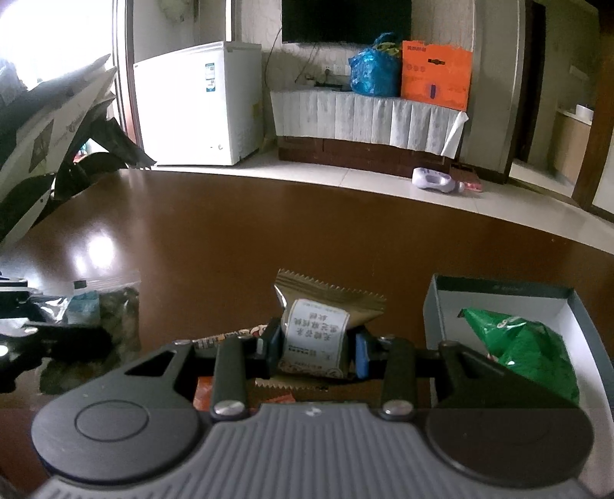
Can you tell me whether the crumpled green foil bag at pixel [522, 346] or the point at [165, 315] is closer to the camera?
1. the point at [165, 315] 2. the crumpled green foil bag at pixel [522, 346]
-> 2
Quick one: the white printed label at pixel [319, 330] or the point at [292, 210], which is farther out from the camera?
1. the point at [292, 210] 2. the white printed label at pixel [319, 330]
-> 1
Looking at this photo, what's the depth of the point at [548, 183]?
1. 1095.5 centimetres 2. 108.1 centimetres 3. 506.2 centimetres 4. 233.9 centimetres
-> 4
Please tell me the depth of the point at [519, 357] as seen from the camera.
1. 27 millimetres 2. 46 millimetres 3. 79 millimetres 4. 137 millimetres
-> 4
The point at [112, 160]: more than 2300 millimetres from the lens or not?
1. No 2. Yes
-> 1
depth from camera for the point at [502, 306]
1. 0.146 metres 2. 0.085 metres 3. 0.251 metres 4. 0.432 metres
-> 3
